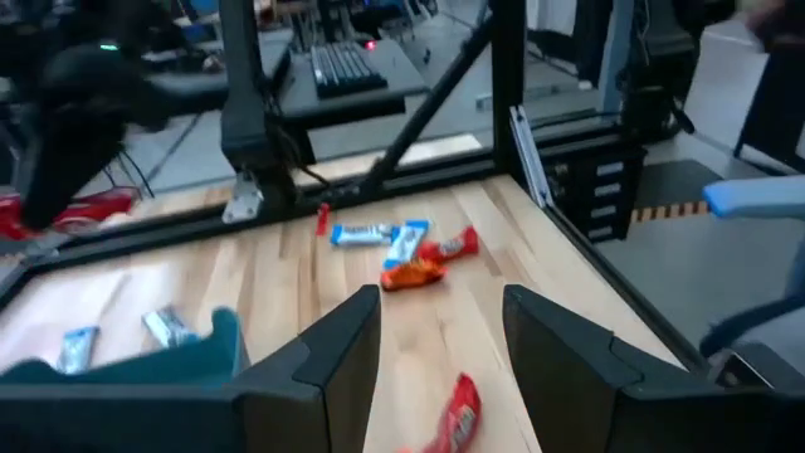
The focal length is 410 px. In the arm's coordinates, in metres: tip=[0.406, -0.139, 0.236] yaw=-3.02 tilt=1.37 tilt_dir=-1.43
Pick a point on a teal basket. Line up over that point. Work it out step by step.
Teal basket: at (208, 360)
Where the gripper would land: below the picture
Offset right in the picture ≈ -0.218 m
Offset up in the picture ≈ 0.173 m
Picture right, in the arm's axes = (cos(yaw), sin(yaw)) = (cos(-3.02), sin(-3.02)) = (-0.993, -0.121)
Picture up, in the arm's axes = (-sin(yaw), cos(yaw)) = (0.121, -0.993)
Move = offset right * picture right + offset up * picture up = -0.218 * (-0.993, -0.121) + 0.173 * (0.121, -0.993) = (0.237, -0.145) m
Target = tip + move = (0.406, -0.139) + (0.237, -0.145) = (0.643, -0.284) m
Distance to move = sqrt(0.237^2 + (-0.145)^2) = 0.278 m
Lined up before the move (within 0.02 m)? 0.278 >= 0.02, so no
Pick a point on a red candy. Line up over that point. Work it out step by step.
Red candy: at (437, 252)
Where the gripper would land: below the picture
Offset right in the picture ≈ 0.003 m
Offset up in the picture ≈ 0.317 m
Picture right, in the arm's axes = (cos(yaw), sin(yaw)) = (cos(-3.02), sin(-3.02)) = (-0.993, -0.121)
Picture up, in the arm's axes = (-sin(yaw), cos(yaw)) = (0.121, -0.993)
Move = offset right * picture right + offset up * picture up = 0.003 * (-0.993, -0.121) + 0.317 * (0.121, -0.993) = (0.035, -0.315) m
Target = tip + move = (0.406, -0.139) + (0.035, -0.315) = (0.441, -0.454) m
Distance to move = sqrt(0.035^2 + (-0.315)^2) = 0.317 m
Lined up before the move (within 0.02 m)? 0.317 >= 0.02, so no
